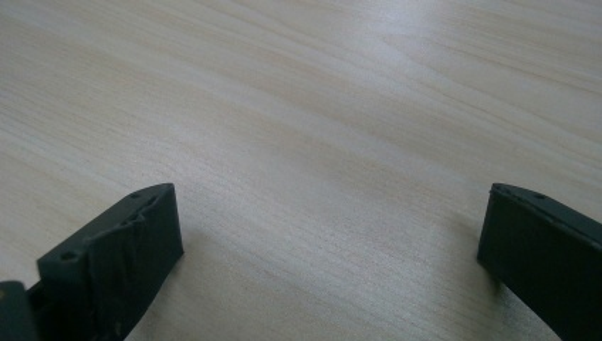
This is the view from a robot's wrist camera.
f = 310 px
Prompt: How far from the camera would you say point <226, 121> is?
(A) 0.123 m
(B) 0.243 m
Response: A

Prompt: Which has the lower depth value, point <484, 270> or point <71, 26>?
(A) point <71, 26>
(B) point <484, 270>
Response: B

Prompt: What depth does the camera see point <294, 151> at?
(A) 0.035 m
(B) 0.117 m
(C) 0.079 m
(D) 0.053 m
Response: B

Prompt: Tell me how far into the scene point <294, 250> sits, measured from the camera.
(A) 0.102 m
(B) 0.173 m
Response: A

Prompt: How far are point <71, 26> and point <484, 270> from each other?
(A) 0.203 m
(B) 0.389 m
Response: A

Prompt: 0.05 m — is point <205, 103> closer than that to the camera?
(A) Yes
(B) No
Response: B

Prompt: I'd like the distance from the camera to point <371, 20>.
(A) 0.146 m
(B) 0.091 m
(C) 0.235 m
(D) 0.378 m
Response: A

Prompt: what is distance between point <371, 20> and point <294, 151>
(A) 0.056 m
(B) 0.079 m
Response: B

